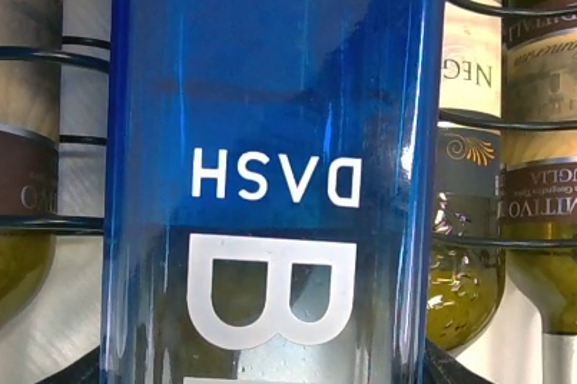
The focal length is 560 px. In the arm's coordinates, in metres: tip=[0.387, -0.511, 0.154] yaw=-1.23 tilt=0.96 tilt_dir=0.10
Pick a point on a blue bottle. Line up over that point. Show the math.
Blue bottle: at (275, 43)
Going straight down, the gripper lands at: (273, 339)
Gap right in the image ≈ -0.014 m
Gap up in the image ≈ 0.055 m
Image right, in the arm's axes = (cos(yaw), sin(yaw)) = (cos(-1.23), sin(-1.23)) = (0.334, -0.942)
Image up, in the arm's axes = (-sin(yaw), cos(yaw)) = (0.942, 0.334)
Move = gap right × image right + gap up × image up = -0.014 × (0.334, -0.942) + 0.055 × (0.942, 0.334) = (0.047, 0.032) m
Target = tip + move = (0.387, -0.511) + (0.047, 0.032) = (0.434, -0.479) m
Length of the move = √(0.047² + 0.032²) = 0.057 m
Already lined up (within 0.02 m)? 0.057 ≥ 0.02, so no
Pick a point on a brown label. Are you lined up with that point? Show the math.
Brown label: at (574, 191)
Going straight down, the gripper lands at: (273, 339)
Gap right in the image ≈ 0.152 m
Gap up in the image ≈ 0.058 m
Image right, in the arm's axes = (cos(yaw), sin(yaw)) = (cos(-1.23), sin(-1.23)) = (0.334, -0.942)
Image up, in the arm's axes = (-sin(yaw), cos(yaw)) = (0.942, 0.334)
Move = gap right × image right + gap up × image up = 0.152 × (0.334, -0.942) + 0.058 × (0.942, 0.334) = (0.105, -0.124) m
Target = tip + move = (0.387, -0.511) + (0.105, -0.124) = (0.492, -0.635) m
Length of the move = √(0.105² + (-0.124)²) = 0.162 m
Lined up (within 0.02 m)? 0.162 ≥ 0.02, so no
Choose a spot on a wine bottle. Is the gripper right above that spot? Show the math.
Wine bottle: at (467, 275)
Going straight down, the gripper lands at: (273, 339)
Gap right in the image ≈ 0.092 m
Gap up in the image ≈ 0.019 m
Image right, in the arm's axes = (cos(yaw), sin(yaw)) = (cos(-1.23), sin(-1.23)) = (0.334, -0.942)
Image up, in the arm's axes = (-sin(yaw), cos(yaw)) = (0.942, 0.334)
Move = gap right × image right + gap up × image up = 0.092 × (0.334, -0.942) + 0.019 × (0.942, 0.334) = (0.049, -0.080) m
Target = tip + move = (0.387, -0.511) + (0.049, -0.080) = (0.436, -0.591) m
Length of the move = √(0.049² + (-0.080)²) = 0.094 m
Lined up (within 0.02 m)? 0.094 ≥ 0.02, so no
